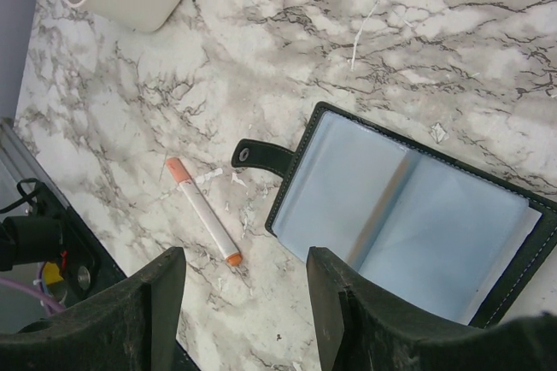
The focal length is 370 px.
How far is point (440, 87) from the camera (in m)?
0.21
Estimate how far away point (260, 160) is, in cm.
27.2
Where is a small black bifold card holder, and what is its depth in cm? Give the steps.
Pixel: (443, 232)
Opposite edges: (237, 147), (531, 275)
Span in pixels = √((531 − 237)² + (275 − 147)²) = 321 px
Physical span ≈ 18.2 cm
Depth = focal length × physical span ÷ span in pixels = 370 × 18.2 ÷ 321 = 21.0 cm
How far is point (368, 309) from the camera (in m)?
0.08
